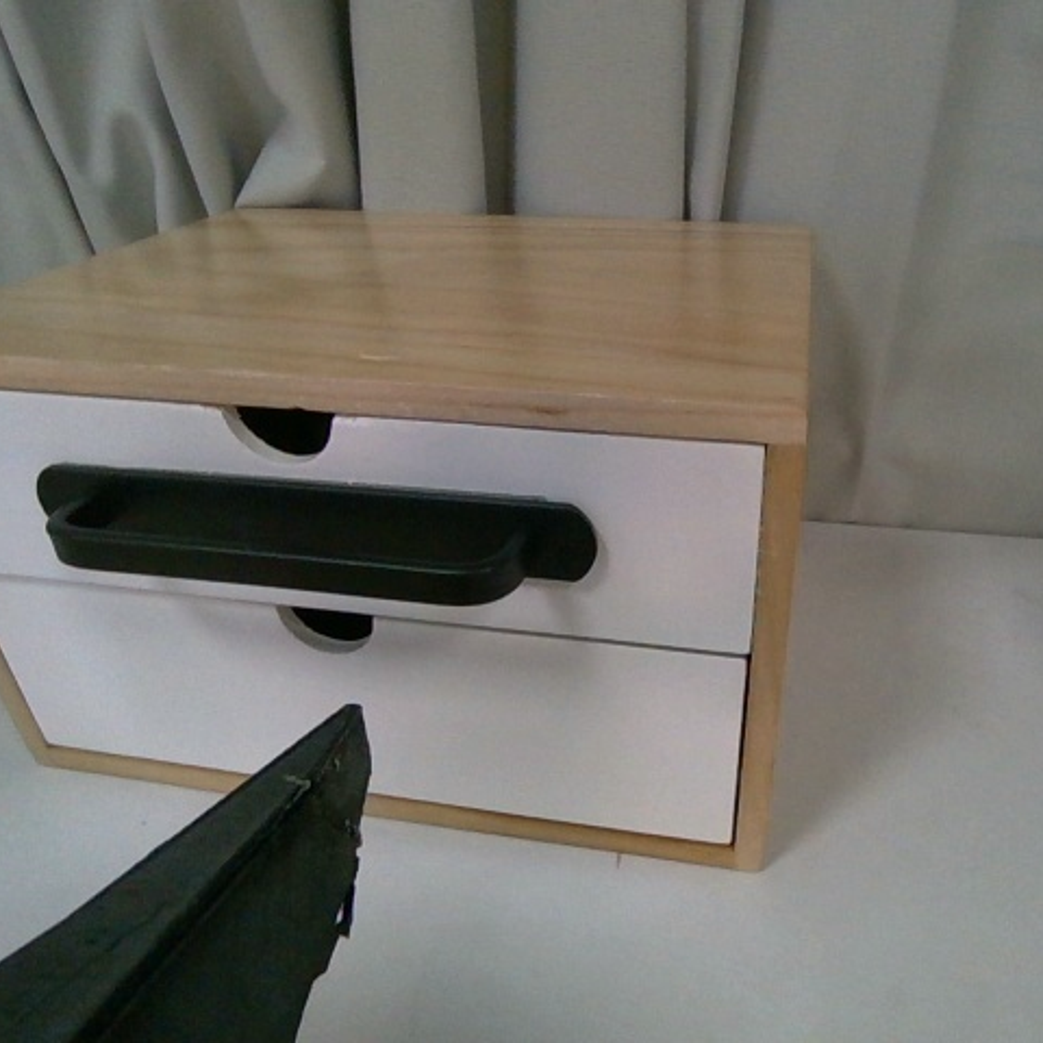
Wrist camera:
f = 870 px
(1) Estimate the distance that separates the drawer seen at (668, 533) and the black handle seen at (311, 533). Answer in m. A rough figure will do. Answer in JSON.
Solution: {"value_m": 0.12}
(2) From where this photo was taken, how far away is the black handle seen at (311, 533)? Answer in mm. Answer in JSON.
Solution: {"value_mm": 288}
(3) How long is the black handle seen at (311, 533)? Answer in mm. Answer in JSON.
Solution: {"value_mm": 186}
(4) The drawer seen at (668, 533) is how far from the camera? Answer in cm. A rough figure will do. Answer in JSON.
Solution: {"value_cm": 28}
